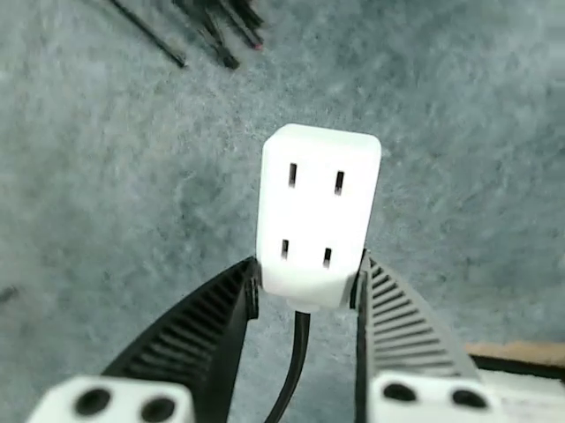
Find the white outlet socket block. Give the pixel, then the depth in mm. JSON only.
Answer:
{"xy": [318, 212], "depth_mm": 111}

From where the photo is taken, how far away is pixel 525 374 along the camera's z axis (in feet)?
0.693

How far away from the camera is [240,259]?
8.71 inches

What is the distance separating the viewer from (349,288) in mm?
121

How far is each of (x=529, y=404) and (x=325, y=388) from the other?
106 mm

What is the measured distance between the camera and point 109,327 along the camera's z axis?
24.7 cm

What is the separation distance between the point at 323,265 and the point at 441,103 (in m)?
0.111

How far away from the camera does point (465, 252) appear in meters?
0.203

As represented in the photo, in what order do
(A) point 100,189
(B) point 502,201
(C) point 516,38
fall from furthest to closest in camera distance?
(A) point 100,189 > (B) point 502,201 > (C) point 516,38

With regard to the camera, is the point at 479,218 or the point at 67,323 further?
the point at 67,323

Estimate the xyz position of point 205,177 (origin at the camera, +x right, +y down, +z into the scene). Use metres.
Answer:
(-0.040, -0.018, 0.210)

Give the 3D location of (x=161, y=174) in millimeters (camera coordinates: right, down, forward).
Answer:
(-64, -20, 213)

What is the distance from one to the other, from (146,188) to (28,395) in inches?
7.08

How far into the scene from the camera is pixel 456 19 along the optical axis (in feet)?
0.571

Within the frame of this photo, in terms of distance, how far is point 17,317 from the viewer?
0.255 m

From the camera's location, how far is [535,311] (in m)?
0.206

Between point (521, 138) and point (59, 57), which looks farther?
point (59, 57)
